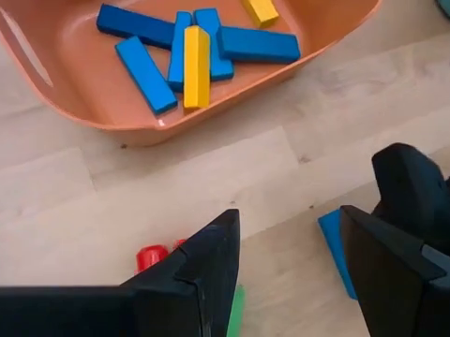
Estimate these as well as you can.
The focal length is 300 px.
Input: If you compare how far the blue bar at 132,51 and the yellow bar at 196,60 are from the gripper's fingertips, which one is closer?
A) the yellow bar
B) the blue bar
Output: A) the yellow bar
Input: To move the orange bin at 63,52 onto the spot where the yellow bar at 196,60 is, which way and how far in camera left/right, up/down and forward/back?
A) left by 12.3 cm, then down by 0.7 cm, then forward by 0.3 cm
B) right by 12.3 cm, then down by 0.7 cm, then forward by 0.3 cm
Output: B) right by 12.3 cm, then down by 0.7 cm, then forward by 0.3 cm
